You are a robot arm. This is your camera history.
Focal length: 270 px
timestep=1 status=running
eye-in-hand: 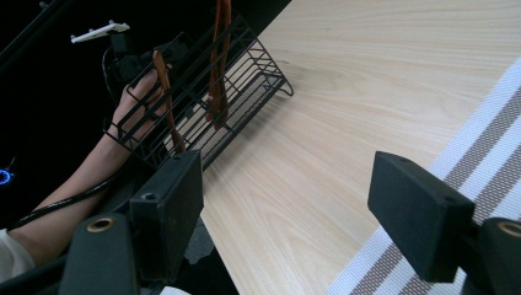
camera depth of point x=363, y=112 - 28.2cm.
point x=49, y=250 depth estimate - 43.0cm.
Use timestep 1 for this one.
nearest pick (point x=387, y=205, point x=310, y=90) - Point x=387, y=205.
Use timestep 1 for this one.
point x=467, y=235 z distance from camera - 6.5cm.
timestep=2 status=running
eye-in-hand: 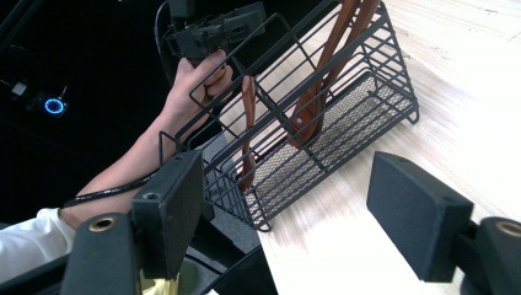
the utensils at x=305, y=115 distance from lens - 26.1cm.
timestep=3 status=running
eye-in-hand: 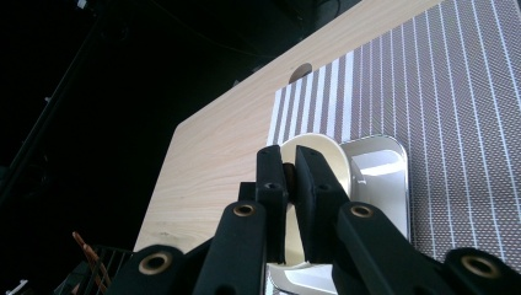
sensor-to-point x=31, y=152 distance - 102.8cm.
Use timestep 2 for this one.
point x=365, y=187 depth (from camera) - 26.2cm.
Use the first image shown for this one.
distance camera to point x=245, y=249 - 27.0cm.
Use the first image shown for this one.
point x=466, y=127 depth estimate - 20.7cm.
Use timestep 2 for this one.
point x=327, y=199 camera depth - 28.0cm.
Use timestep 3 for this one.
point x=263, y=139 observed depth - 43.8cm.
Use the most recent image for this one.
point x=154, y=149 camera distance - 136.1cm.
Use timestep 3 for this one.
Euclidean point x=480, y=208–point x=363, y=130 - 12.9cm.
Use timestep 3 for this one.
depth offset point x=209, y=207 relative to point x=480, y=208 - 30.2cm.
